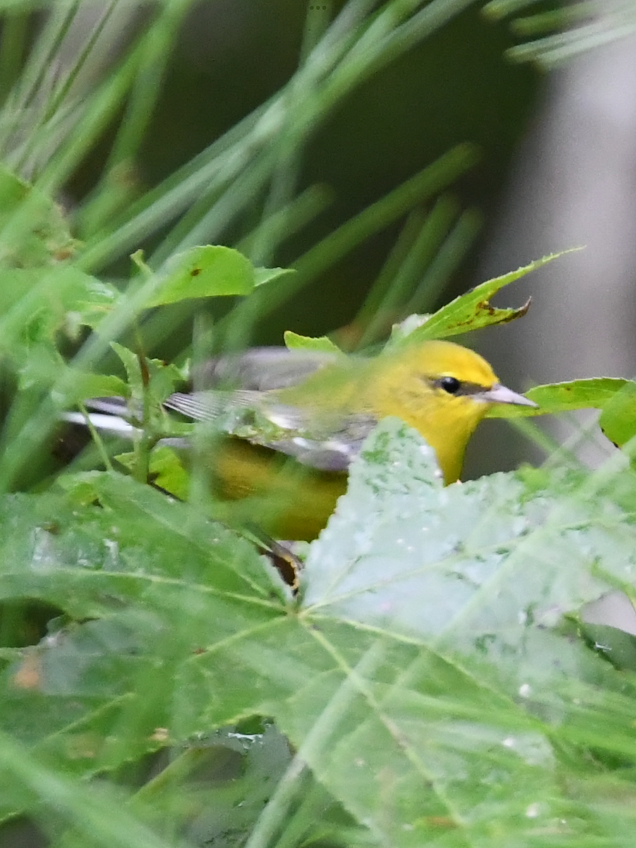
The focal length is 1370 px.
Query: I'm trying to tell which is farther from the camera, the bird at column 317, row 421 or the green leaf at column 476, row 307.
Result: the bird
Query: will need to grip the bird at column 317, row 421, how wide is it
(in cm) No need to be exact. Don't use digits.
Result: four centimetres
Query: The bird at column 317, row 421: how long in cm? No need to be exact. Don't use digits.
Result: eleven centimetres
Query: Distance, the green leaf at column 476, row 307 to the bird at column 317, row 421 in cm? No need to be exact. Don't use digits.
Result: six centimetres
